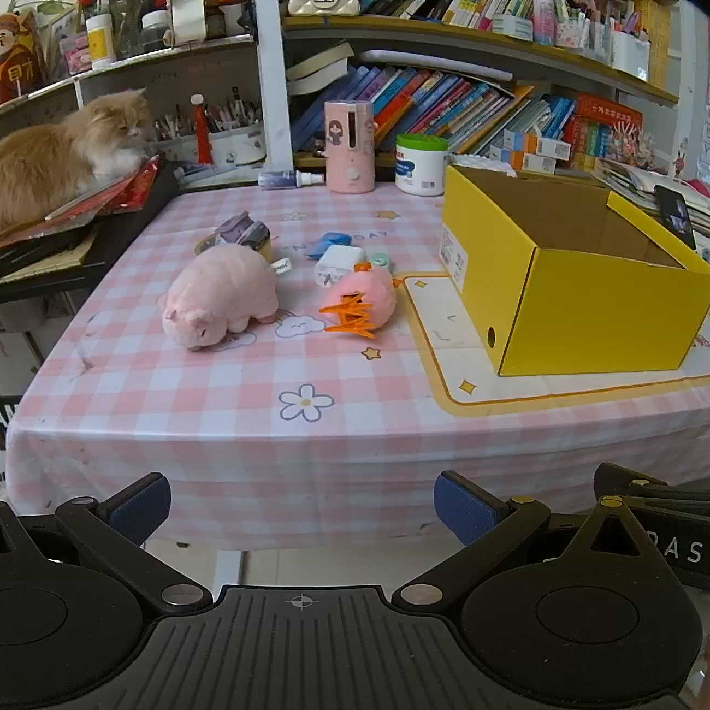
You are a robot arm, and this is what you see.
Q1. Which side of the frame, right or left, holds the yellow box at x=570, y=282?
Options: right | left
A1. right

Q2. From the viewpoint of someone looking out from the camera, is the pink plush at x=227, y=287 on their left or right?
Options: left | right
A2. left

